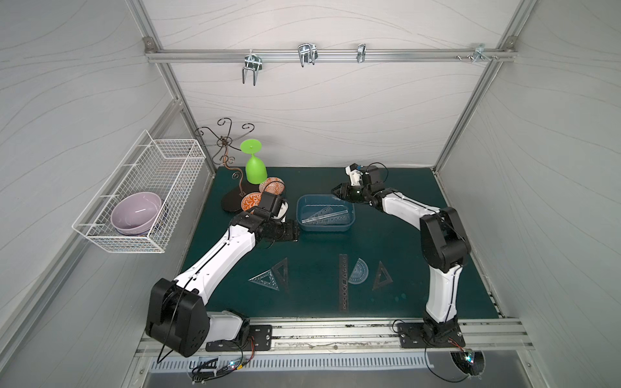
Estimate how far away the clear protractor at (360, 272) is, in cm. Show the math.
Edge pixels: (354, 283), (365, 262)
Physical size ≈ 8.9 cm
Apparent size = √((365 - 354)² + (283 - 262)²) = 24 px
Focal length ≈ 240 px
Depth = focal length × physical size / apparent size = 240 × 8.9 / 24 = 89.0 cm
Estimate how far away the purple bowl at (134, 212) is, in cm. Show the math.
Edge pixels: (124, 234), (145, 190)
Physical size ≈ 11.8 cm
Apparent size = √((145 - 124)² + (234 - 190)²) = 49 px
Depth = focal length × physical size / apparent size = 240 × 11.8 / 49 = 57.8 cm
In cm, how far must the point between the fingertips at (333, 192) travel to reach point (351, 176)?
10.8
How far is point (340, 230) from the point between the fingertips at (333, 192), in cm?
16.8
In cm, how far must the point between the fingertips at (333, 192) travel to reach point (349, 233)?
19.2
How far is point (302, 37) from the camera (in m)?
0.805
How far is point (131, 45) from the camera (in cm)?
73.1
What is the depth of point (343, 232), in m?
1.002
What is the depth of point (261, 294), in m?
0.853
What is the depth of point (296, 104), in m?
0.991
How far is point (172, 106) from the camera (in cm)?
90.6
